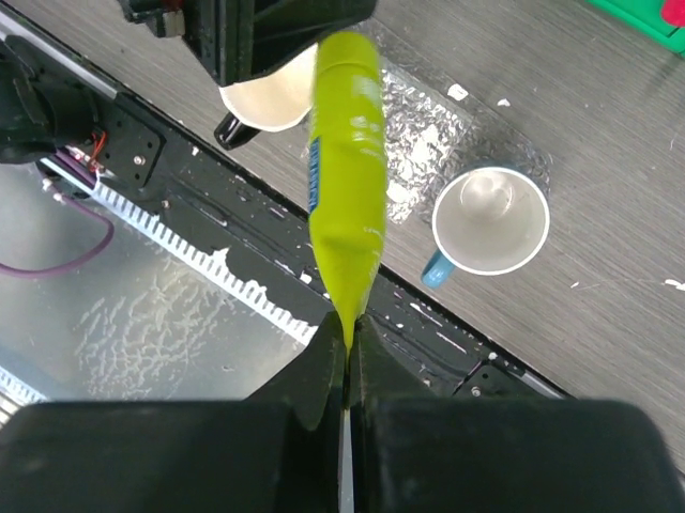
Measured from the camera, the spot at 269,118 is 13.6 inches away.
The z-distance from the camera to the spot at 435,43 is 15.8 inches.
Checking the spot at 431,33 against the spot at 10,267, the farther from the camera turns out to be the spot at 10,267.
Along the camera's viewing axis, the spot at 188,170 is 19.9 inches out.
The spot at 431,33 lies at a distance from the spot at 10,267 of about 22.8 inches.
Looking through the camera, the spot at 328,86 is about 6.9 inches away.
The spot at 669,408 has a depth from the camera of 17.8 inches.
The actual distance between the spot at 188,170 and the spot at 269,118 is close to 7.6 inches.
